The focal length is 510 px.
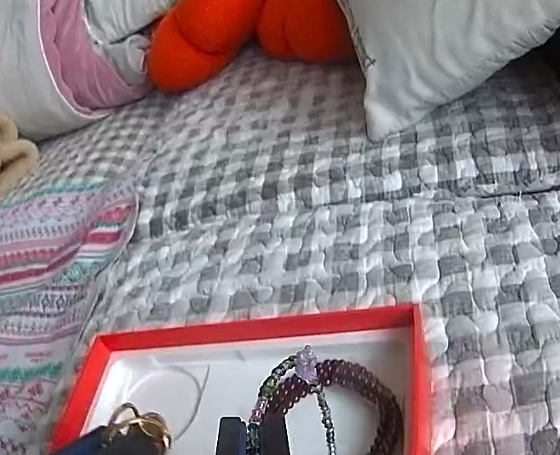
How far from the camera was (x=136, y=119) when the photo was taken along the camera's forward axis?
2.764 feet

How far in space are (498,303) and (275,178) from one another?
25.3cm

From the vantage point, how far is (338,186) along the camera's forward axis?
0.428 meters

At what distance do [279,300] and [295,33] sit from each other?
0.408 metres

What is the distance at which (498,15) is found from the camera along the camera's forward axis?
32.8 centimetres

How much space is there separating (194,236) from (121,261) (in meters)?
0.078

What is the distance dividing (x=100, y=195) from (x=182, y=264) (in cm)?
28.8

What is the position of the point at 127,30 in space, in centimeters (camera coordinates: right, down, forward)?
(-26.8, -36.6, 84.2)

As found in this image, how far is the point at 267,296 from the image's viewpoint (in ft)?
1.095

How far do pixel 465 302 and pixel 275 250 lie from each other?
14.4cm

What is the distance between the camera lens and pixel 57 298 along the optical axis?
496 mm

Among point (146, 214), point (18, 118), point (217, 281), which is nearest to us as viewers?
point (217, 281)

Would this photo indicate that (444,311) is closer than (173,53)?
Yes

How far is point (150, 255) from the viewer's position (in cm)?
42.9

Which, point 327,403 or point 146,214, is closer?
point 327,403

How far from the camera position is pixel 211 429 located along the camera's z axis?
224 mm

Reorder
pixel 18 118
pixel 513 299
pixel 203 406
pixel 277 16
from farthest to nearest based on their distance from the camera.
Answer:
pixel 18 118 > pixel 277 16 > pixel 513 299 > pixel 203 406

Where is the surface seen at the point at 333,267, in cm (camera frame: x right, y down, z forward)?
(3.5, 2.6, 33.3)

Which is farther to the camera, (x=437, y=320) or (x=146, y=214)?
(x=146, y=214)

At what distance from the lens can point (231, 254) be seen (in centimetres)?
37.9

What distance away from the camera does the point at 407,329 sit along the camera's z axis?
0.218 meters

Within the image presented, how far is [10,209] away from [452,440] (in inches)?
28.15

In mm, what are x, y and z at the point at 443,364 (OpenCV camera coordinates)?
(87, 69, 248)
